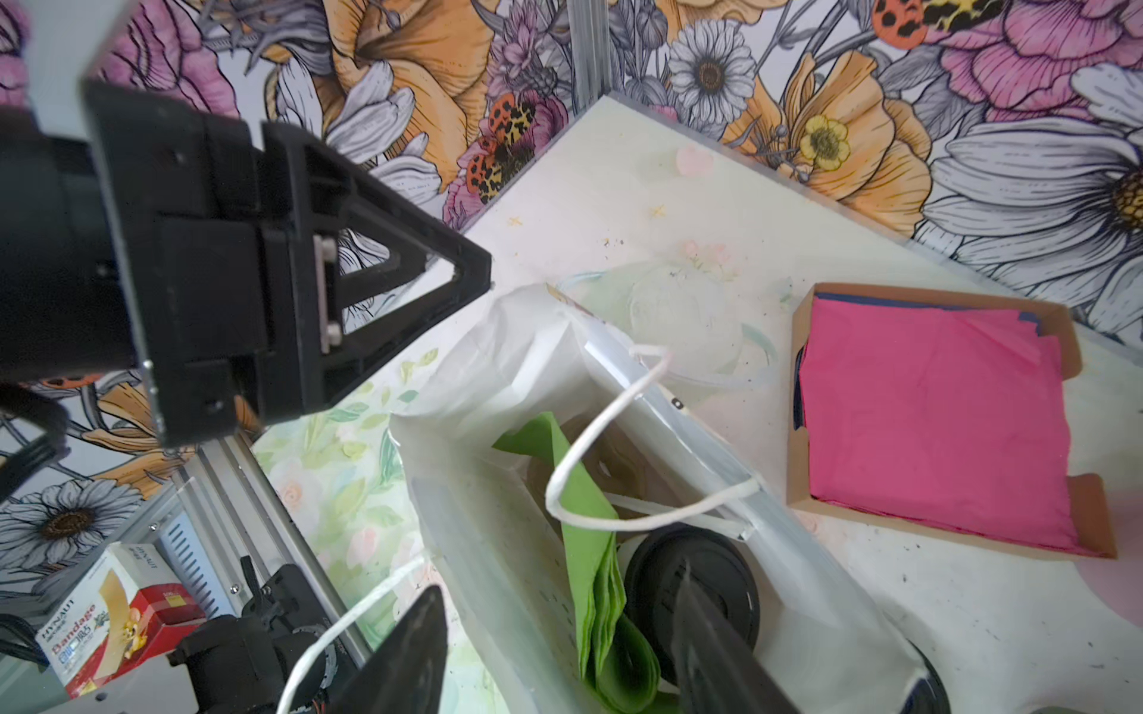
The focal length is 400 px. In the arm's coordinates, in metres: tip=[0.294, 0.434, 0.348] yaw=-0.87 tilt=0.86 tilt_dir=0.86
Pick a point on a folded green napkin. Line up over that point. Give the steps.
Folded green napkin: pixel (587, 557)
Going straight down, the gripper lands at: (589, 582)
Error right in the picture ≈ -0.001 m
Error up in the picture ≈ 0.008 m
Picture right, in the arm's axes = (cos(yaw), sin(yaw)) = (cos(-0.87), sin(-0.87)) = (0.645, -0.764)
Picture up, in the arm's axes = (-sin(yaw), cos(yaw)) = (0.764, 0.645)
Move = error right * picture right + error up * picture up = -0.001 * (0.645, -0.764) + 0.008 * (0.764, 0.645) = (0.005, 0.006) m
Goal = tip + move = (0.294, 0.434) + (0.005, 0.006) = (0.299, 0.440) m
Length of the move = sqrt(0.005^2 + 0.006^2) = 0.008 m
Lined up before the move (within 0.02 m)? 0.008 < 0.02, so yes
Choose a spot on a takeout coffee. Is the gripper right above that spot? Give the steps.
Takeout coffee: pixel (717, 564)
Going straight down, the gripper lands at: (589, 582)
Error right in the picture ≈ 0.069 m
Error up in the picture ≈ 0.003 m
Picture right, in the arm's axes = (cos(yaw), sin(yaw)) = (cos(-0.87), sin(-0.87)) = (0.645, -0.764)
Picture up, in the arm's axes = (-sin(yaw), cos(yaw)) = (0.764, 0.645)
Move = error right * picture right + error up * picture up = 0.069 * (0.645, -0.764) + 0.003 * (0.764, 0.645) = (0.047, -0.051) m
Goal = tip + move = (0.294, 0.434) + (0.047, -0.051) = (0.341, 0.383) m
Length of the move = sqrt(0.047^2 + (-0.051)^2) = 0.069 m
Lined up (within 0.02 m)? 0.069 >= 0.02, so no
